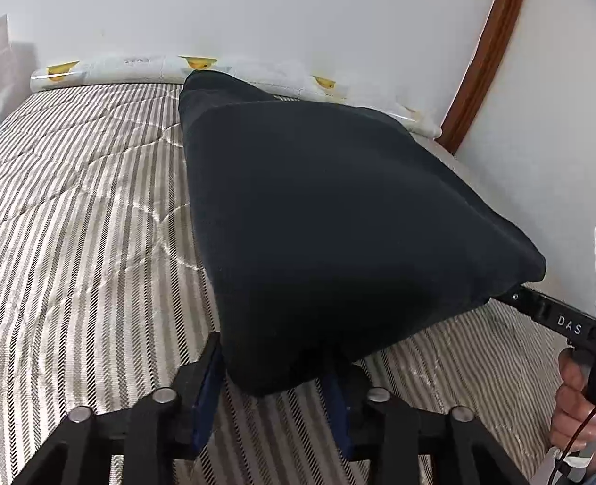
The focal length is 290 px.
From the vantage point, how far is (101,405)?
0.088 meters

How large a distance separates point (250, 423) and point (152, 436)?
6.9 cm

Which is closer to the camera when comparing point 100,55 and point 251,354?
point 251,354

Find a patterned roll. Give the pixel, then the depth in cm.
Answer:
(132, 67), 34.7 cm

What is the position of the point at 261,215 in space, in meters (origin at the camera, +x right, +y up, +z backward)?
(-0.015, 0.012, -0.121)

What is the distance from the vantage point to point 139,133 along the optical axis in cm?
25.9

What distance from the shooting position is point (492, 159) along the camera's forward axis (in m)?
0.652

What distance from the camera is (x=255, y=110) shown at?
0.181m

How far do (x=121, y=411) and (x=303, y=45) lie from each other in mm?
606

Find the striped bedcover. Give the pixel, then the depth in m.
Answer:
(38, 245), 0.130 m

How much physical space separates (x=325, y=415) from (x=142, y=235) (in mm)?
153

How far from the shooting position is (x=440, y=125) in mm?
739

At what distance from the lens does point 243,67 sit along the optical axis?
436mm

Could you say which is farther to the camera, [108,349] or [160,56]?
[160,56]

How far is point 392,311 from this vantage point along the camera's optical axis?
0.118 m

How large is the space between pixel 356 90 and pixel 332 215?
536mm

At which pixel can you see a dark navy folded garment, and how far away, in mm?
(345, 221), 131 mm

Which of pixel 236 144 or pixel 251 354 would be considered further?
pixel 236 144

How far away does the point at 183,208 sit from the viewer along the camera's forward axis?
199 millimetres

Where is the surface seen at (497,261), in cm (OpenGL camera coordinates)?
(13.2, -1.0, -15.7)
